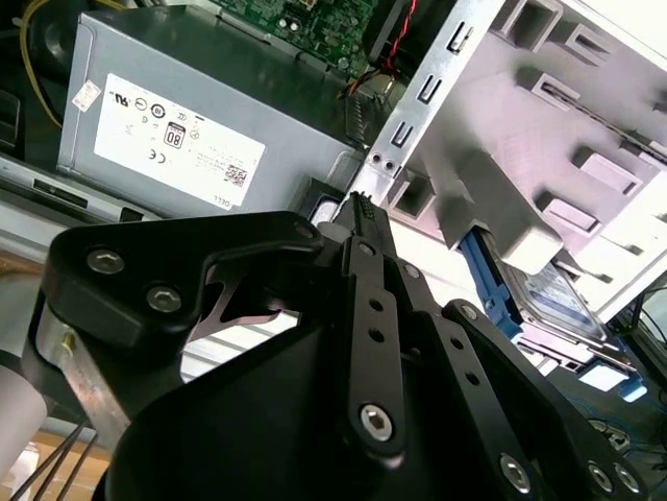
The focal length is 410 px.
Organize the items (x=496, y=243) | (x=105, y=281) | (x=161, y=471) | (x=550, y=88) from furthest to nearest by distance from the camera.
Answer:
(x=550, y=88) → (x=496, y=243) → (x=105, y=281) → (x=161, y=471)

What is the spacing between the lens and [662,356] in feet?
3.678

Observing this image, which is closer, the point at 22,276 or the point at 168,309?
the point at 168,309

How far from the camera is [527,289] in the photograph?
11.67 inches

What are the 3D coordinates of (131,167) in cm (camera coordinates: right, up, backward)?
(-10.2, 4.1, -20.9)

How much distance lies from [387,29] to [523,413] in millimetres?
153

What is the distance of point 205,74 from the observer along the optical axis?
18.6cm

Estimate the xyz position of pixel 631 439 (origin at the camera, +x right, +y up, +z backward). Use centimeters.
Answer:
(138.9, -89.1, -189.7)

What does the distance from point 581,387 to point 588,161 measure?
5.667ft

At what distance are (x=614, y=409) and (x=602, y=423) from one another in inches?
3.41

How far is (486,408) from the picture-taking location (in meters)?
0.075

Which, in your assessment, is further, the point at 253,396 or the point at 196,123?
the point at 196,123

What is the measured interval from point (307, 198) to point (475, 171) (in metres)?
0.193

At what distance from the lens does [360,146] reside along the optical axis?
0.678ft

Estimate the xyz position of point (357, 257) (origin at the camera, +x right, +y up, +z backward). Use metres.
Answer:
(0.007, -0.003, -0.115)

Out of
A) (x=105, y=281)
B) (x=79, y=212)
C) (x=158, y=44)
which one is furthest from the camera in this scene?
(x=79, y=212)

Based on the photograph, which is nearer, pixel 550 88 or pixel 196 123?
pixel 196 123

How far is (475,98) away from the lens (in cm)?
33.1

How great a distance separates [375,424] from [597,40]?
33.2cm

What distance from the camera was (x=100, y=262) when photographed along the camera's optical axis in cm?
7.5

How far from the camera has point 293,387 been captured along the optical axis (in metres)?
0.072

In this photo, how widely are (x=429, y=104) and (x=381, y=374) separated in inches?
5.31

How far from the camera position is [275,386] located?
0.071 m
